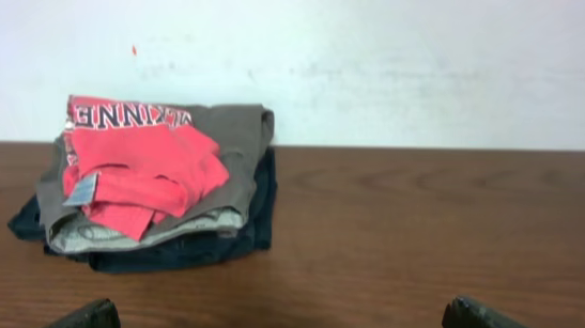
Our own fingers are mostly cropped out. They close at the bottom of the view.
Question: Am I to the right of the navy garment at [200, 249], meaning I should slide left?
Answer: Yes.

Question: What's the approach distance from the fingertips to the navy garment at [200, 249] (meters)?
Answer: That'd be 0.252 m.

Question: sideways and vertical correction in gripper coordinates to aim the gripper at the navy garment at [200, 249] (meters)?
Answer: Move 0.092 m left and 0.157 m down.

